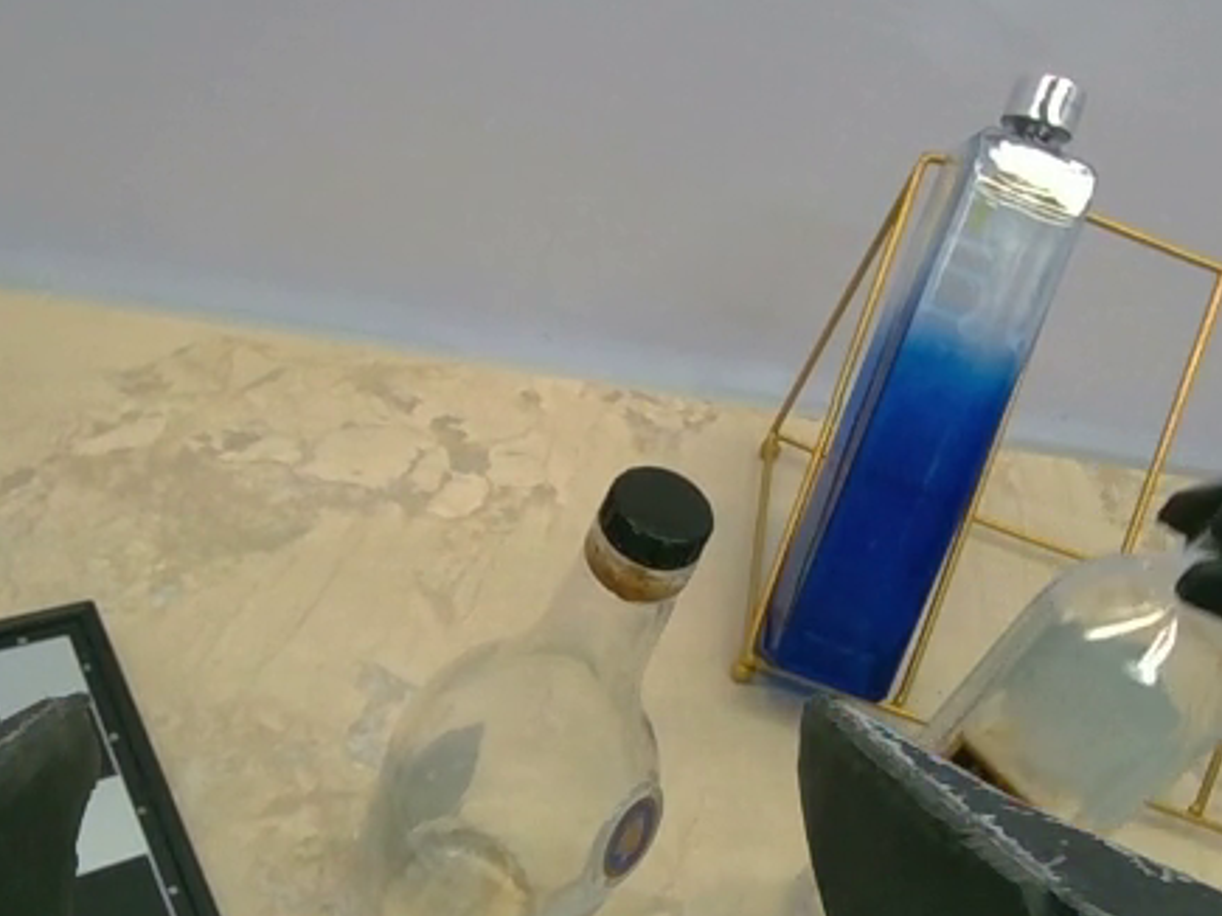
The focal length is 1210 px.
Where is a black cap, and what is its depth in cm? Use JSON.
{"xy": [653, 512], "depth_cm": 30.5}
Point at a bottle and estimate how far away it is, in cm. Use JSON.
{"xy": [521, 802], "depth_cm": 35.5}
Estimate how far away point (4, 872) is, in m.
0.115
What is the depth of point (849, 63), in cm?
65.8
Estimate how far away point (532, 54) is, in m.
0.639
